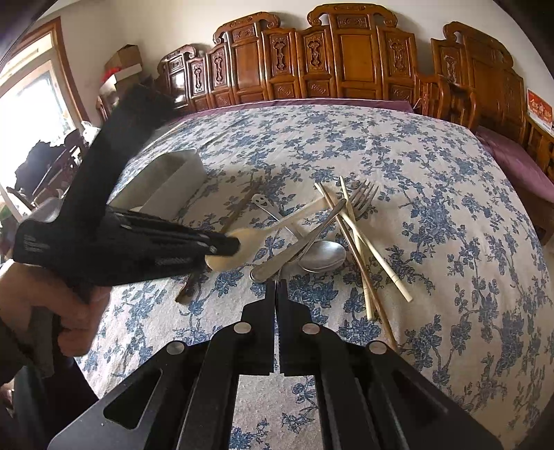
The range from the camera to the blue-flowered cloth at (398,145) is 32.7 centimetres.
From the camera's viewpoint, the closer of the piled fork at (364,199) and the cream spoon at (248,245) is the cream spoon.
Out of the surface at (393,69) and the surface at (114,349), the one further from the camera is the surface at (393,69).
